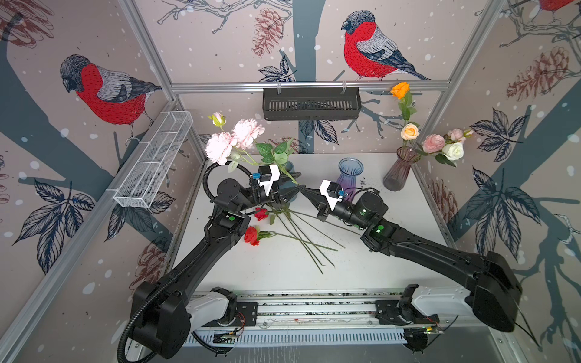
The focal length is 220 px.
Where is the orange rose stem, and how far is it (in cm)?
(400, 90), 90.5 cm
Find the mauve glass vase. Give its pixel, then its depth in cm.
(394, 179), 106.2 cm
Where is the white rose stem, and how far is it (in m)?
(451, 152), 0.668 m
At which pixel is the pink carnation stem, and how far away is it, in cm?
(434, 143), 82.9 cm
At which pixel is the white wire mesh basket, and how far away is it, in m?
(169, 130), 0.919 m
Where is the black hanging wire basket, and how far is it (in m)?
(291, 105), 1.096 m
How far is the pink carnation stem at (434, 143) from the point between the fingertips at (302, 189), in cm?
55.6
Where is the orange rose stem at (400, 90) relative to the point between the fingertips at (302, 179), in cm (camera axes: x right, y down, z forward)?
41.0, -36.2, 27.9
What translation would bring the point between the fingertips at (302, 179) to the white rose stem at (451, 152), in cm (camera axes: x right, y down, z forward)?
45.4, -8.3, 4.2
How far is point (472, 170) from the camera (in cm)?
83.7
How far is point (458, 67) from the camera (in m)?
0.90
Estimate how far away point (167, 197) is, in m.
0.97
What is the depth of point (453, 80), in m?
0.93
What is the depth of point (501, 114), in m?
0.72
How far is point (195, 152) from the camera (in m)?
1.23
